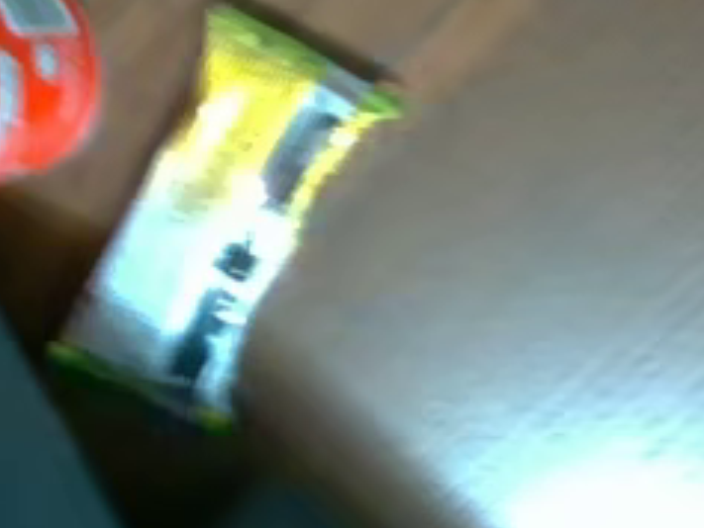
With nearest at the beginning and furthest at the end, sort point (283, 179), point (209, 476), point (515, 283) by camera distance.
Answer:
point (283, 179) → point (515, 283) → point (209, 476)

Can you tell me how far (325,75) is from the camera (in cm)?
25.6

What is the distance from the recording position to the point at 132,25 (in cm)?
27.7

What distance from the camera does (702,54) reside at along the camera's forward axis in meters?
0.251

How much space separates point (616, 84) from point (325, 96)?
0.076 metres

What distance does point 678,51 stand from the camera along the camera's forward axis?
0.252m

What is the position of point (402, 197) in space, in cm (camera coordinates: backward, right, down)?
(-27.5, 1.4, -1.9)

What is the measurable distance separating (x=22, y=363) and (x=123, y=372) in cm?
3.9

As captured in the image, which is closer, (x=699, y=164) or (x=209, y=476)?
(x=699, y=164)

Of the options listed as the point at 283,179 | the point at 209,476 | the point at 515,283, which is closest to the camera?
the point at 283,179

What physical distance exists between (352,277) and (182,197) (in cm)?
5.5

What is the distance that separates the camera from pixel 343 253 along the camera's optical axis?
28.2 centimetres

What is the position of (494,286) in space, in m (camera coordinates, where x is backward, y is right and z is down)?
(-0.276, 0.039, 0.006)

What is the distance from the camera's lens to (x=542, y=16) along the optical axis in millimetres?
256

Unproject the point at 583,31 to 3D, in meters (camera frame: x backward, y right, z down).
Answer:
(-0.255, 0.060, -0.061)

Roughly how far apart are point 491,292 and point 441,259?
0.017 m

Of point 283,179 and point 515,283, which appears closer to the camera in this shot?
point 283,179

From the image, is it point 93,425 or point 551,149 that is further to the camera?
point 93,425

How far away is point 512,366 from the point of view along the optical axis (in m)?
0.281

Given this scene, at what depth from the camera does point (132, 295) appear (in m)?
0.278

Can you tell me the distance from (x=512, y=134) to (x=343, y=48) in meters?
0.052

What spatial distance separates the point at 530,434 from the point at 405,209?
74 mm

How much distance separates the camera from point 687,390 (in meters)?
0.274
